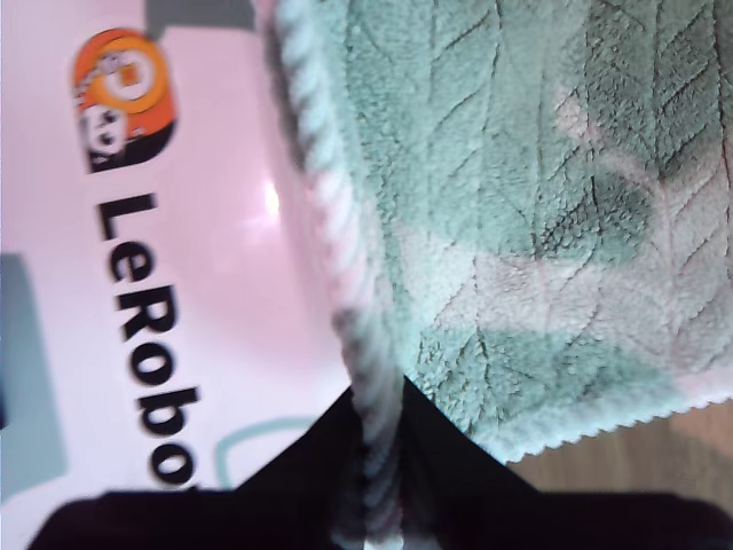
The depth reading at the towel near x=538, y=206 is 16 cm.
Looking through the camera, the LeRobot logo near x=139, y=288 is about 19 cm away.
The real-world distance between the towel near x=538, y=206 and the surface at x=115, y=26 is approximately 16 cm.
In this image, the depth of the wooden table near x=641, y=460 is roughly 17 cm.
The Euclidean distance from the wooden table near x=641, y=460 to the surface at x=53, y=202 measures 22 cm.
